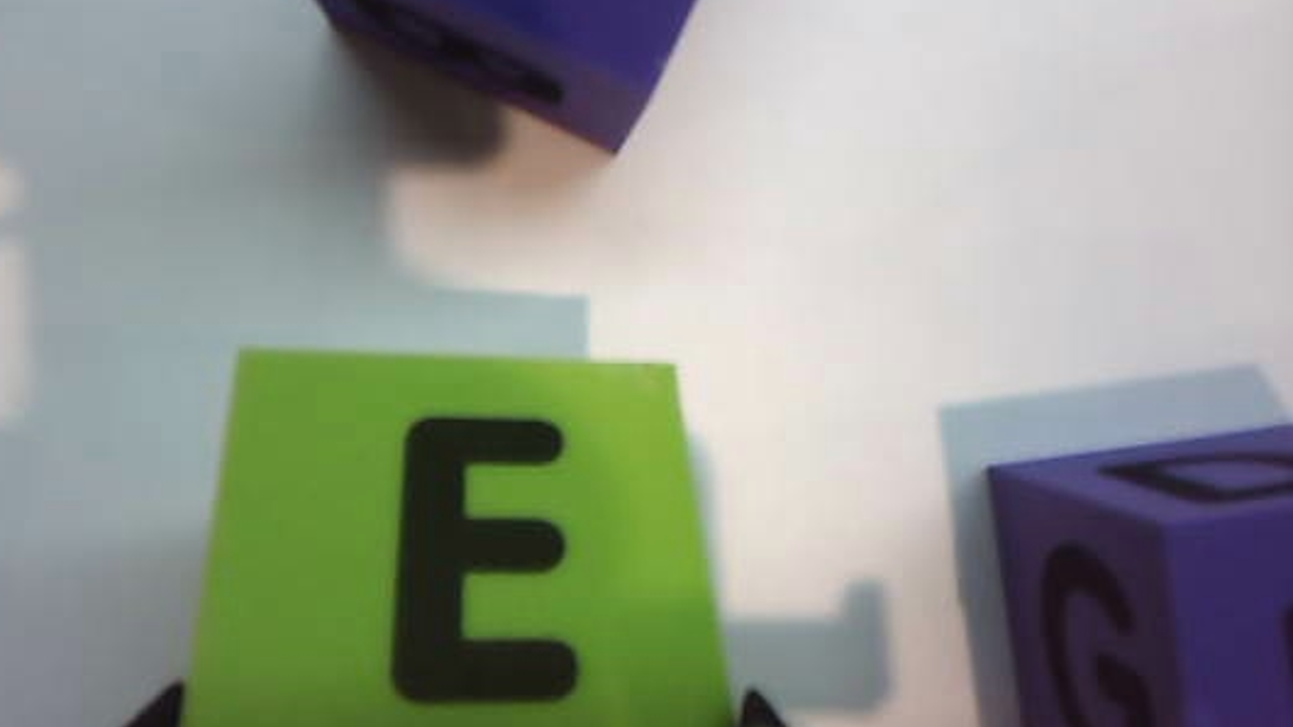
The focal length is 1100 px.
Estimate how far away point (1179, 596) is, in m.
0.125
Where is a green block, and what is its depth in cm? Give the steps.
Position in the image: (347, 723)
Opposite edges: (203, 606), (713, 606)
Size in the image = 713 - 203 = 510 px
Real size ≈ 4.4 cm
Depth = focal length * real size / size in the image = 1100 * 4.4 / 510 = 9.5 cm
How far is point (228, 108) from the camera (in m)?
0.173
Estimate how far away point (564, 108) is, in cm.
15.3
